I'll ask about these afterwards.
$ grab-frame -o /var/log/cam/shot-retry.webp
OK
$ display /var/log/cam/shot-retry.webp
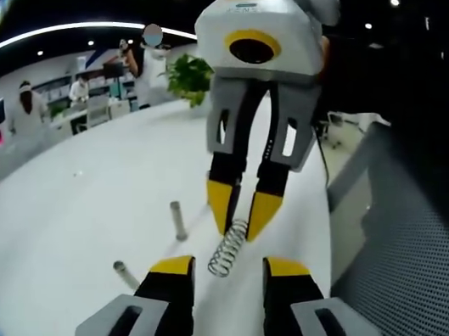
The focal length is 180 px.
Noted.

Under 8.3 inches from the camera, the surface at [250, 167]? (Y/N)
N

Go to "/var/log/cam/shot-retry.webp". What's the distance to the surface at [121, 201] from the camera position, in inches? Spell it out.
Eleven inches

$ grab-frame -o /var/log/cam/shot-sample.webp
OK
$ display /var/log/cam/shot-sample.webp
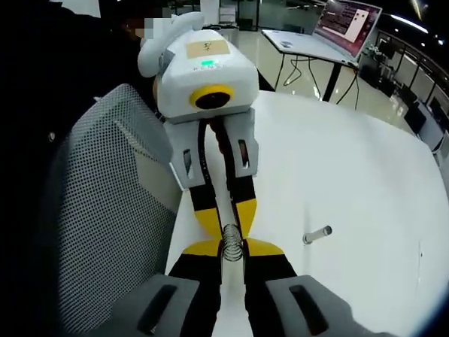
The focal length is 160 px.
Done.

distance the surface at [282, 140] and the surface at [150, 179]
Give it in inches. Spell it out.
Ten inches

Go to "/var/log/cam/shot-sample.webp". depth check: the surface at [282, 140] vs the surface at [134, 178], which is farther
The surface at [282, 140]

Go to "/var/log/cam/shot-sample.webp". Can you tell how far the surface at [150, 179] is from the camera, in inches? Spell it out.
Nine inches

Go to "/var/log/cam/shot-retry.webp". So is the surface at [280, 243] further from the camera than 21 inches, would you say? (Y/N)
N

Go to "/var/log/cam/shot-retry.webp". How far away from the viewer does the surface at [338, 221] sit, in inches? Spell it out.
Ten inches

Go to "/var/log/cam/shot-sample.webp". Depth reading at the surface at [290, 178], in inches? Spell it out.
Ten inches

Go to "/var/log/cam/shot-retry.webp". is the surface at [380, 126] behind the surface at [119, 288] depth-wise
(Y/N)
Y

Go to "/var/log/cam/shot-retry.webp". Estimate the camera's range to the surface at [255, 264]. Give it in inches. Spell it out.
Seven inches

